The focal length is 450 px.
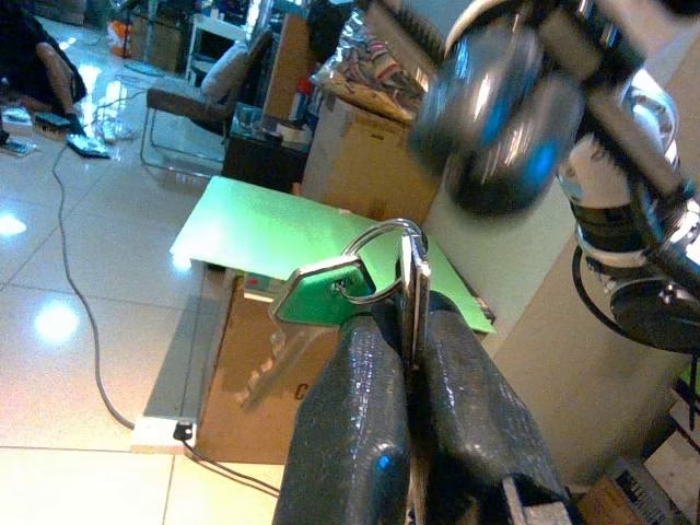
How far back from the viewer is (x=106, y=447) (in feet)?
3.062

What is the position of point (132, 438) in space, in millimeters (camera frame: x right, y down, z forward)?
(-473, 374, 940)

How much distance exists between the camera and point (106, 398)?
1010 millimetres

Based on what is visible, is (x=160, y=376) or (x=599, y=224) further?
(x=160, y=376)

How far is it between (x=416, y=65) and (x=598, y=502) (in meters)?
1.303

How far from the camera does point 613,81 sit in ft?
0.427

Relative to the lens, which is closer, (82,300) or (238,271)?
(238,271)

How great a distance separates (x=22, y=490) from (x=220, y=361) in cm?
43.0

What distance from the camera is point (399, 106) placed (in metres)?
1.128

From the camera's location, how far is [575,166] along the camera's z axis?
0.803 feet

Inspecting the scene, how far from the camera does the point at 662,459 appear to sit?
3.481 ft

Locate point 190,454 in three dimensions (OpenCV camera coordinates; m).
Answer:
(-0.354, 0.415, 0.954)

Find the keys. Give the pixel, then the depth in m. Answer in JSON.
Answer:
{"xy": [361, 279], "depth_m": 0.102}

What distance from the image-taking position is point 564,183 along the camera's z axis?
0.261 metres

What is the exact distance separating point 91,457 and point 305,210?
68.6 cm

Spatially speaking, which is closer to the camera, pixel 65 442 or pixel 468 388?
pixel 468 388

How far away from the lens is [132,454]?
939 millimetres

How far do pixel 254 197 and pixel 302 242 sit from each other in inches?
7.07
